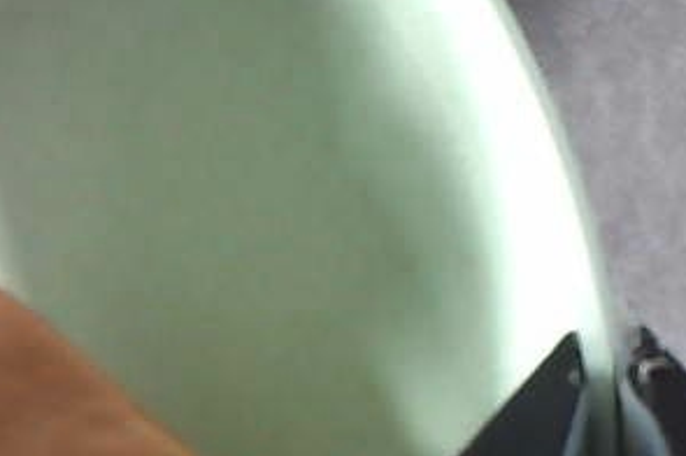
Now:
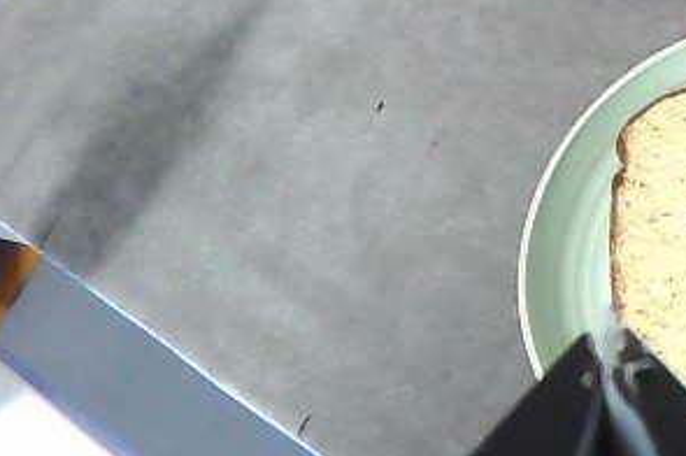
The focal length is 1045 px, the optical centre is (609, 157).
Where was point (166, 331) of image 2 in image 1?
out of view
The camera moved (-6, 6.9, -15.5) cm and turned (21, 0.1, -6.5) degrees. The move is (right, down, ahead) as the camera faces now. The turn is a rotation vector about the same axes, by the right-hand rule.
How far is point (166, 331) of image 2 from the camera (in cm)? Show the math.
Match in image 1: out of view, so can't triangulate
Depth ≈ 52.8 cm
